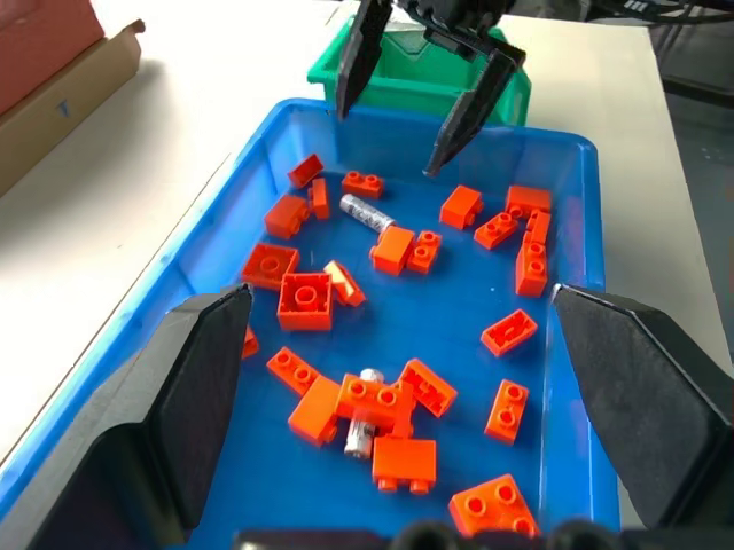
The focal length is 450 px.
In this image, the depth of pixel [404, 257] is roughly 11.5in.
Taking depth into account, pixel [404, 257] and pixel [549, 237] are 4.0in apart.
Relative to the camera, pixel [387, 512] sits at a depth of 8.3in.
